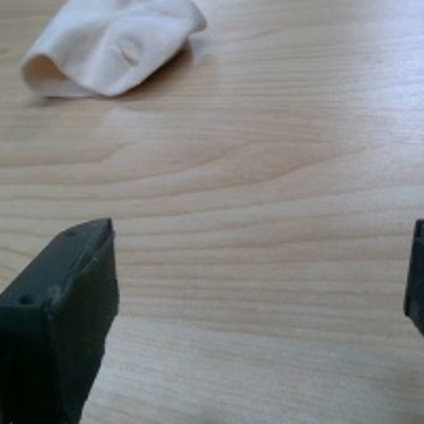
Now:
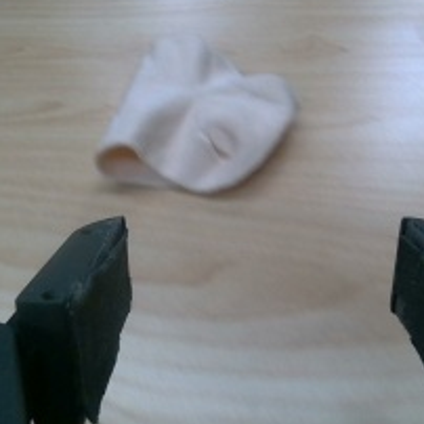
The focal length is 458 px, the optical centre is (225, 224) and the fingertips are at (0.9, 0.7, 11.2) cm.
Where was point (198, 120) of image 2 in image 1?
[112, 36]
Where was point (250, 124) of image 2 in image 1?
[155, 34]
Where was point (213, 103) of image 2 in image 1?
[126, 22]
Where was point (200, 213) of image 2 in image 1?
[113, 113]
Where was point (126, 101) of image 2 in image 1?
[51, 23]
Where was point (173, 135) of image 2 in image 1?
[91, 51]
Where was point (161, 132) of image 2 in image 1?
[81, 49]
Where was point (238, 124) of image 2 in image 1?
[144, 34]
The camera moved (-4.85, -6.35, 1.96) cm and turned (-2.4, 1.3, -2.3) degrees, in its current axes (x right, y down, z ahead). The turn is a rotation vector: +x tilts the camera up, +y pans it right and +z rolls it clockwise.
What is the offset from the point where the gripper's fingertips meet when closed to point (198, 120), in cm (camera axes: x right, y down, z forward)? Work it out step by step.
Match in image 1: (112, 36)
Lens distortion: small
Without the rotation = (112, 36) rotated by (2.4, -1.3, 2.3) degrees = (107, 7)
Parallax in y = 7 - 120 = -113 px
Pixels from centre = 7 - 224 = -217 px
Depth = (focal length * move down - pixels from centre * move ahead) / parallax = (458 * (-6.35) - (-217) * 1.96) / (-113) = (-2908.3 - (-425.32)) / (-113) = -2482.98 / (-113) = 22.0 cm
Right of the camera = (x - centre x) * depth / focal length = (198 - 225) * 22.0 / 458 = -1.3 cm
Down from the camera = (y - centre y) * depth / focal length = (120 - 224) * 22.0 / 458 = -5.0 cm
From the fingertips = (right, down, depth) - fingertips = (-1.3, -5.0, 22.0) - (0.9, 0.7, 11.2) = (-2.2, -5.7, 10.8) cm
Between the fingers? no
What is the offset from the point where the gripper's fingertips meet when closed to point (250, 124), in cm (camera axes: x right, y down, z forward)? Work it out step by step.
Match in image 1: (155, 34)
Lens distortion: small
Without the rotation = (155, 34) rotated by (2.4, -1.3, 2.3) degrees = (151, 7)
Parallax in y = 7 - 124 = -117 px
Pixels from centre = 7 - 224 = -217 px
Depth = (focal length * move down - pixels from centre * move ahead) / parallax = (458 * (-6.35) - (-217) * 1.96) / (-117) = (-2908.3 - (-425.32)) / (-117) = -2482.98 / (-117) = 21.2 cm
Right of the camera = (x - centre x) * depth / focal length = (250 - 225) * 21.2 / 458 = 1.2 cm
Down from the camera = (y - centre y) * depth / focal length = (124 - 224) * 21.2 / 458 = -4.6 cm
From the fingertips = (right, down, depth) - fingertips = (1.2, -4.6, 21.2) - (0.9, 0.7, 11.2) = (0.3, -5.3, 10.0) cm
Between the fingers? no
